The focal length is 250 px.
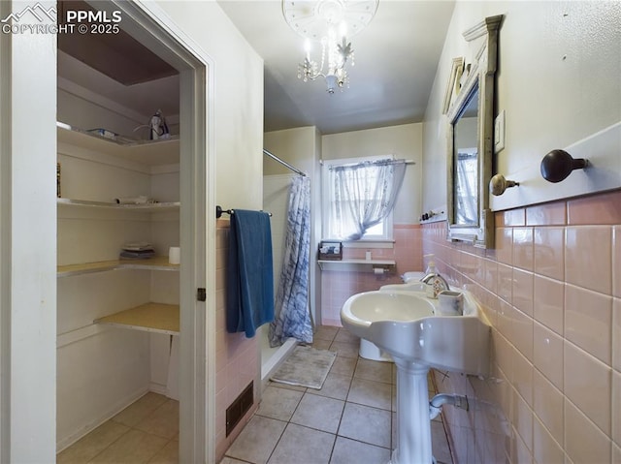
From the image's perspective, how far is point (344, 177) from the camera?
303cm

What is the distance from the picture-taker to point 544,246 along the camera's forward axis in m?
0.54

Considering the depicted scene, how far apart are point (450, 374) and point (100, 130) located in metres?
2.51

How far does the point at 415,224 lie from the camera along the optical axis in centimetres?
282

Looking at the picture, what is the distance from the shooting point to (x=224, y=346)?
1.35 meters

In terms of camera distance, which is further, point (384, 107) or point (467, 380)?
point (384, 107)

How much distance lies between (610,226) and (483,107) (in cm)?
64

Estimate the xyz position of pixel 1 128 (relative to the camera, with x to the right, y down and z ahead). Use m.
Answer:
(-0.56, -0.19, 0.45)

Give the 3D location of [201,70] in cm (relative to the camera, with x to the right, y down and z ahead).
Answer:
(-53, -79, 120)

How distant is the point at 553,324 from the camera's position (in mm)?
503

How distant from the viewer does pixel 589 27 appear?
0.41 meters

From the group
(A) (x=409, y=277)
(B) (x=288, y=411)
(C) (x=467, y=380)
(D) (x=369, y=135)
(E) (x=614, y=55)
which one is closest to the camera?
(E) (x=614, y=55)

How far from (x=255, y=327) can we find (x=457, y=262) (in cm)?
115

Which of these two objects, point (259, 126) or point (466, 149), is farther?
point (259, 126)

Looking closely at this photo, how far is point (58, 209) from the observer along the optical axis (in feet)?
4.68

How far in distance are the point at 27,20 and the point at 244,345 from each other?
5.07ft

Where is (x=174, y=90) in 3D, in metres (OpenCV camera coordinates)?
(-0.96, -0.99, 1.72)

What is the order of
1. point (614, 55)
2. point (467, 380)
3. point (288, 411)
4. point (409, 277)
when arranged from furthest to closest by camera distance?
1. point (409, 277)
2. point (288, 411)
3. point (467, 380)
4. point (614, 55)

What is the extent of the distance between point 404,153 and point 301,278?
184 cm

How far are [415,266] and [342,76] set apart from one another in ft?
7.37

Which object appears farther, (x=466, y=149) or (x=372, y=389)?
(x=372, y=389)

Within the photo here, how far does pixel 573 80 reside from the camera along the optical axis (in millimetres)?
453

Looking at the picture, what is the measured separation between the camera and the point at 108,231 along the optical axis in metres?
1.69
